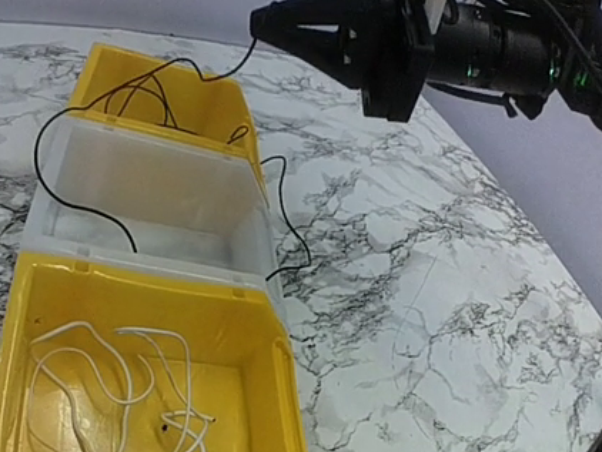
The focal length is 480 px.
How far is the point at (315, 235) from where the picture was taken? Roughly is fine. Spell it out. eighteen inches
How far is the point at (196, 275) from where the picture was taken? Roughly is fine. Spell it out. ten inches
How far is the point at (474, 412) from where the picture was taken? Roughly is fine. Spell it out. sixteen inches
